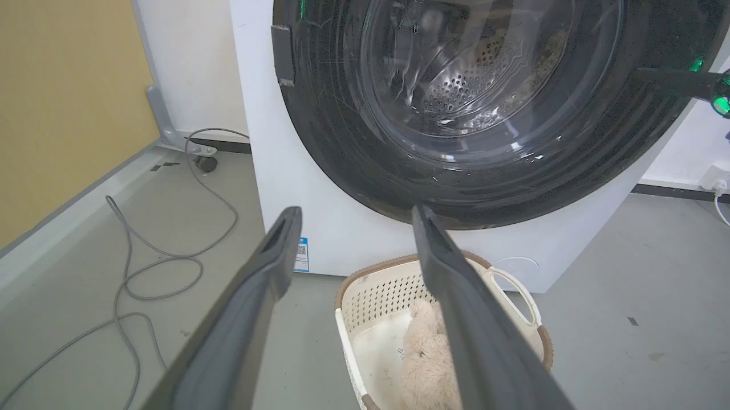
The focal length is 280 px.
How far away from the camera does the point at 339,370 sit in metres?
0.492

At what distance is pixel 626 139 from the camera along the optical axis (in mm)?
344

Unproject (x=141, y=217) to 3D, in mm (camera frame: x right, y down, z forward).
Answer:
(-603, 50, 747)

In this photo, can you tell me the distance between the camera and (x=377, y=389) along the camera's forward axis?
45.8 cm

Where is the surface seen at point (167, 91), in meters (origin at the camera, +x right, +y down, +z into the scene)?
(-0.647, -0.358, 0.907)

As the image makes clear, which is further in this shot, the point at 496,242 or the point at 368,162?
the point at 496,242

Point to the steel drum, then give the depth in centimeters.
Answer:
[456, 85], 39.6 centimeters

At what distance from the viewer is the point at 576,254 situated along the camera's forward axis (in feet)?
1.727

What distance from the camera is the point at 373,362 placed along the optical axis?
0.499m

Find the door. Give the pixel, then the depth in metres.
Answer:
[343,148], 0.382 metres

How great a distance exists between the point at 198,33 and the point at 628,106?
1008mm

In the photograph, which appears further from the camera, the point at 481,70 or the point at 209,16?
the point at 209,16

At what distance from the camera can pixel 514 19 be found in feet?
1.105

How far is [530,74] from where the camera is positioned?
0.378 meters

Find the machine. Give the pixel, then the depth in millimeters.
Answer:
(319, 227), 516 millimeters

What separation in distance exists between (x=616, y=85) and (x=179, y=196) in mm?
1001

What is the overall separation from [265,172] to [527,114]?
414 millimetres

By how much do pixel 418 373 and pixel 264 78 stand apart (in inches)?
17.56

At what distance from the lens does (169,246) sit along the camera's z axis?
0.673 m

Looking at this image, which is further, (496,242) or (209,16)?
(209,16)
